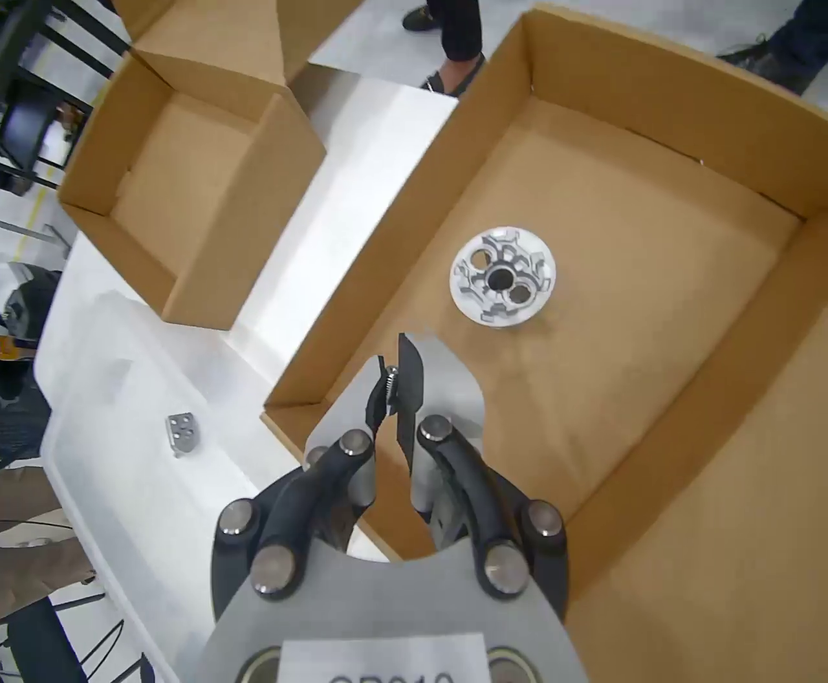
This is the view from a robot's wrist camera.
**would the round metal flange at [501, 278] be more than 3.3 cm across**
yep

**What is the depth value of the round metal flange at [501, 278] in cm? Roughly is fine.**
18

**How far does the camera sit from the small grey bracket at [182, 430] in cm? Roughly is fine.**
32

